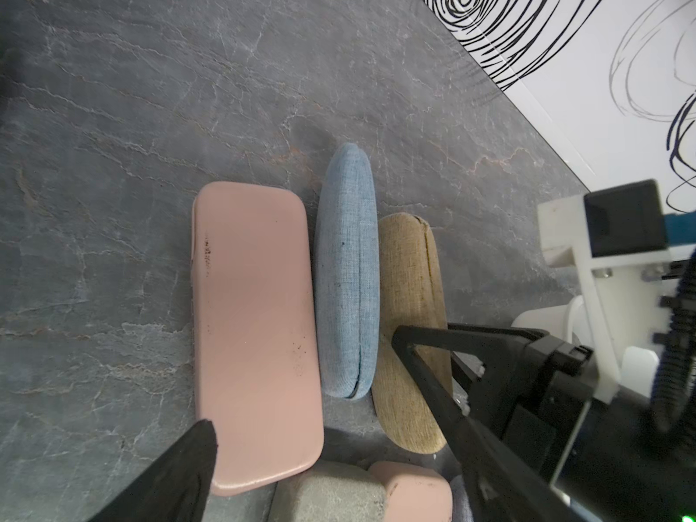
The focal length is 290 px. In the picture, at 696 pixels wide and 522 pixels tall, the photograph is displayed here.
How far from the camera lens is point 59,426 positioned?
0.140 meters

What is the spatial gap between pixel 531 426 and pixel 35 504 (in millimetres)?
231

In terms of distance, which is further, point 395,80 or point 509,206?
point 509,206

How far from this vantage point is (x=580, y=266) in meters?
0.143

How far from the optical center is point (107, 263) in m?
0.162

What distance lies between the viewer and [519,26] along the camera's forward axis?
1.371 ft

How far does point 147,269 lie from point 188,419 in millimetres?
86

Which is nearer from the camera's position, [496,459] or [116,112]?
[496,459]

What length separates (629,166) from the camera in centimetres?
54.1

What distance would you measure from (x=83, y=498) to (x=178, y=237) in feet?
0.439

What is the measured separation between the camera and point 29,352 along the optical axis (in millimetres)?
139

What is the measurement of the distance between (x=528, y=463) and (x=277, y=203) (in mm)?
183

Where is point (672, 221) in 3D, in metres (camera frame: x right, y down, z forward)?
(0.136, -0.015, 0.129)

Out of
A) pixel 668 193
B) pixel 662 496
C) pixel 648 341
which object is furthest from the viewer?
pixel 668 193

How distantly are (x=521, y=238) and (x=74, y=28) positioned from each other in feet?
1.532

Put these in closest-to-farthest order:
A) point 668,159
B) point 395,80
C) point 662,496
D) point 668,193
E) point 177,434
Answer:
point 662,496 → point 177,434 → point 395,80 → point 668,159 → point 668,193

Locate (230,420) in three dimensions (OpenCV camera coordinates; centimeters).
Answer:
(-6.3, 8.0, 15.4)

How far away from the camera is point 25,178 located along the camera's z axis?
149mm

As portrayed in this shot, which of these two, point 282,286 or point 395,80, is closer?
point 282,286

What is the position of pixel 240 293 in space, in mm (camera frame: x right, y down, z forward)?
(-63, 18, 168)

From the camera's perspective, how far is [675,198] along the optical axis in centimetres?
57.2

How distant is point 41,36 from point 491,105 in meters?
0.463

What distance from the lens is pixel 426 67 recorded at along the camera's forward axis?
356mm
